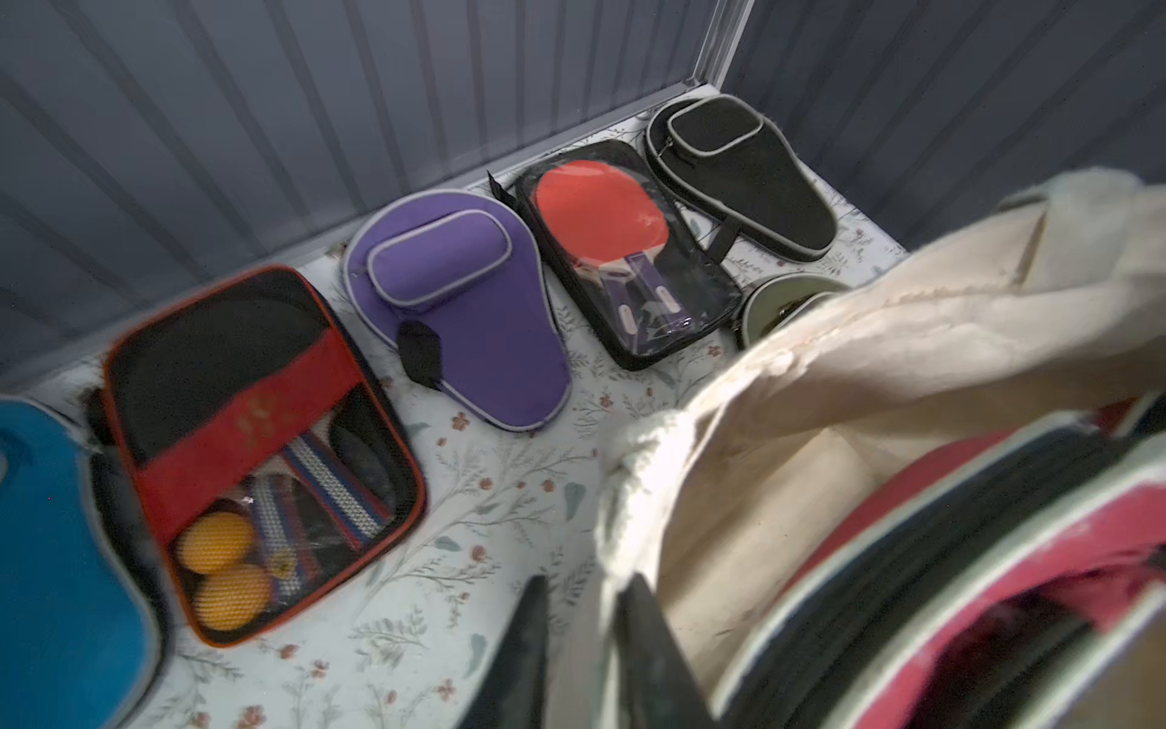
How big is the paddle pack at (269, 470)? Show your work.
Physical size: about 26.7 cm
Edge pixels: (188, 301), (327, 591)
Size in pixels = sqrt((327 - 188)^2 + (591 - 301)^2) = 322 px
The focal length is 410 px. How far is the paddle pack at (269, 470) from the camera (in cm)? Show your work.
Depth = focal length * physical size / size in pixels = 410 * 26.7 / 322 = 34.0 cm
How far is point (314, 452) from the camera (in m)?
0.322
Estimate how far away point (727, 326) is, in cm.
46.3
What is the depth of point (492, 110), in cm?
48.6
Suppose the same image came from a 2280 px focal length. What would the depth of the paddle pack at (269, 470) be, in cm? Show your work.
Depth = focal length * physical size / size in pixels = 2280 * 26.7 / 322 = 189.1 cm
